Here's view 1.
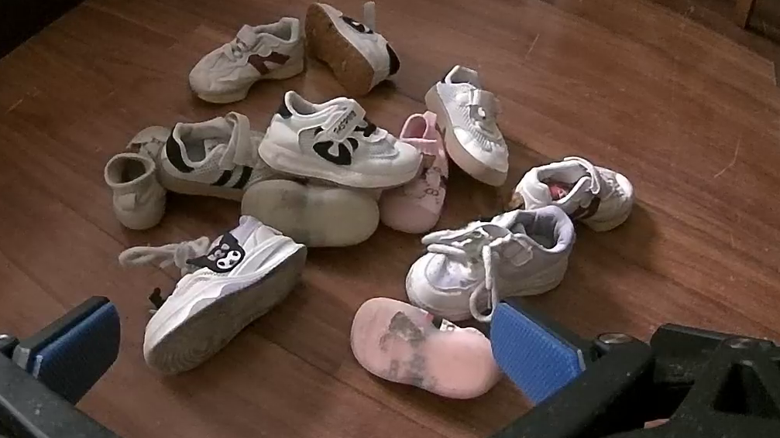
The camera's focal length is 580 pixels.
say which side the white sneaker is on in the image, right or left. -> Left.
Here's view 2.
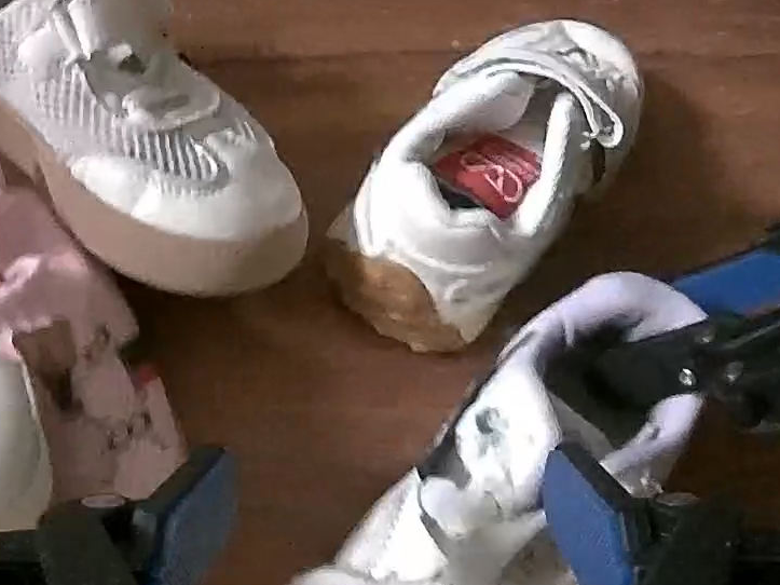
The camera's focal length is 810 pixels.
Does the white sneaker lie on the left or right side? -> Right.
